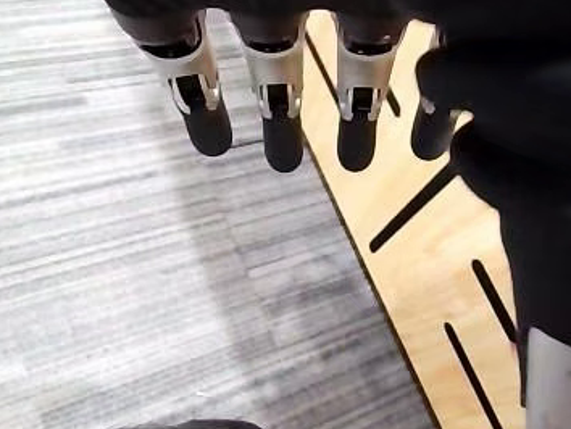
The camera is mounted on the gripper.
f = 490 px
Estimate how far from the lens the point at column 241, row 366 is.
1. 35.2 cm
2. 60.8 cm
2. 60.8 cm
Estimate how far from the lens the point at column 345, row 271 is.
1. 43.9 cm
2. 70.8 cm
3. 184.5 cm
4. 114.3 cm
2. 70.8 cm
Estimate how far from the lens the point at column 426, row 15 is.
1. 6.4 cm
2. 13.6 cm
1. 6.4 cm
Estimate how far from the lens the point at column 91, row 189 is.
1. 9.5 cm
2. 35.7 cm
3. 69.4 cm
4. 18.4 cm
3. 69.4 cm
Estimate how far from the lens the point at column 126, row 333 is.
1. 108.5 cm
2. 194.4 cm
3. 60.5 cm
3. 60.5 cm
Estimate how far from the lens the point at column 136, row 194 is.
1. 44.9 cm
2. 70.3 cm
2. 70.3 cm
